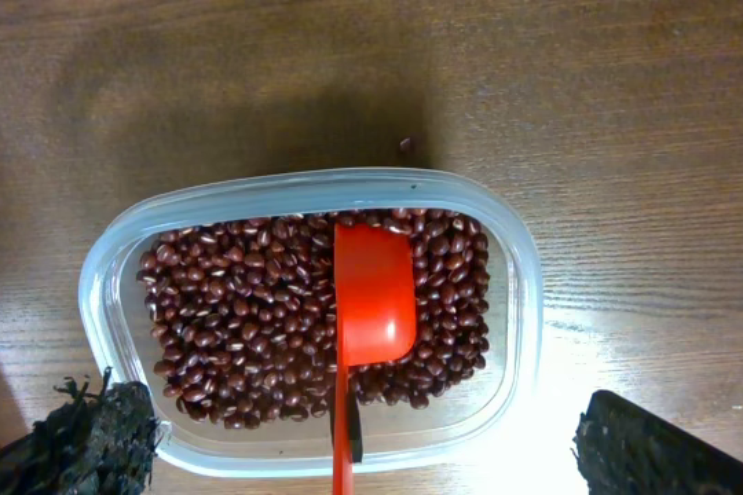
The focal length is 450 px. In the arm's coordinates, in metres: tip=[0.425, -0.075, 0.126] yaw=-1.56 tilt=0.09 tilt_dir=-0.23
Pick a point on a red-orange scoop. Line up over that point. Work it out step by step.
Red-orange scoop: at (372, 252)
Where the gripper would land: (369, 280)
Gap right in the image ≈ 0.001 m
Gap up in the image ≈ 0.009 m
Image right, in the arm's axes = (cos(yaw), sin(yaw)) = (cos(-1.56), sin(-1.56)) = (0.011, -1.000)
Image up, in the arm's axes = (-sin(yaw), cos(yaw)) = (1.000, 0.011)
Move = gap right × image right + gap up × image up = 0.001 × (0.011, -1.000) + 0.009 × (1.000, 0.011) = (0.009, -0.001) m
New position = tip + move = (0.425, -0.075) + (0.009, -0.001) = (0.434, -0.076) m
Distance to move = √(0.009² + (-0.001)²) = 0.009 m
Lined up before the move (within 0.02 m)? 0.009 < 0.02, so yes
